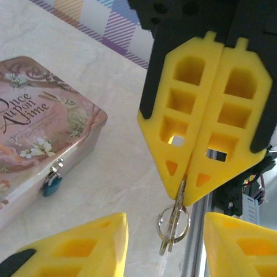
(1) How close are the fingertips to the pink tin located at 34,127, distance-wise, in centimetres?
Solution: Approximately 27.1 cm
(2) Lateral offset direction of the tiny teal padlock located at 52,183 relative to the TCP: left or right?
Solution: Left
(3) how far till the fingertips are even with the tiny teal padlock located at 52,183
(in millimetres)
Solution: Approximately 179 mm
